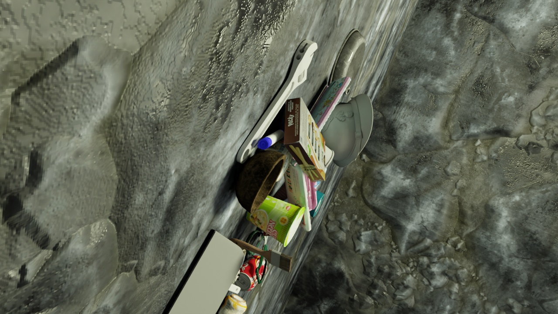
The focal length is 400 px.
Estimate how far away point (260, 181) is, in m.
0.690
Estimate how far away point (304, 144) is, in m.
0.825
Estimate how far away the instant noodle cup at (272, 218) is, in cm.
90.2
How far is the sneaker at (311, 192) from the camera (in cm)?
113.1
